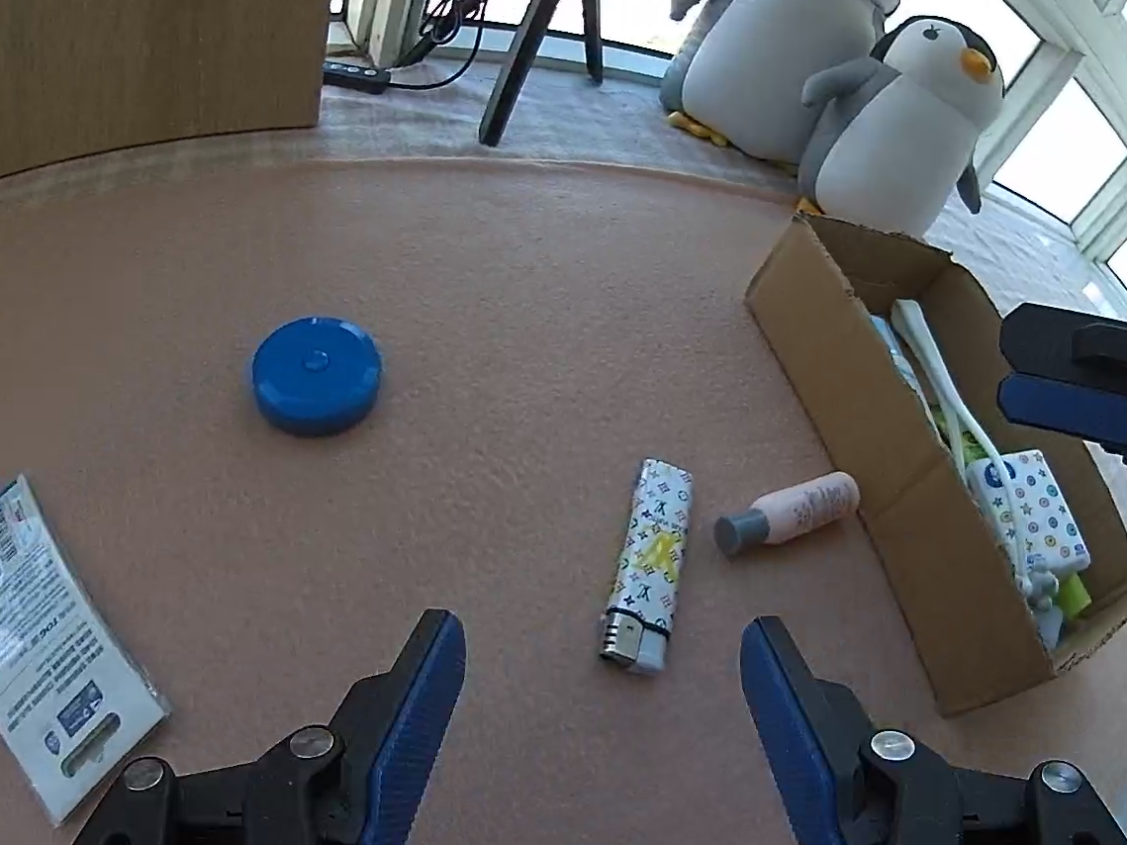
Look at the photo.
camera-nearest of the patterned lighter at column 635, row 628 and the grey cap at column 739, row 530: The patterned lighter
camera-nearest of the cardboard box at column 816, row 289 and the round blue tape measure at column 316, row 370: The round blue tape measure
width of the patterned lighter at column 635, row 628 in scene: 2.2 centimeters
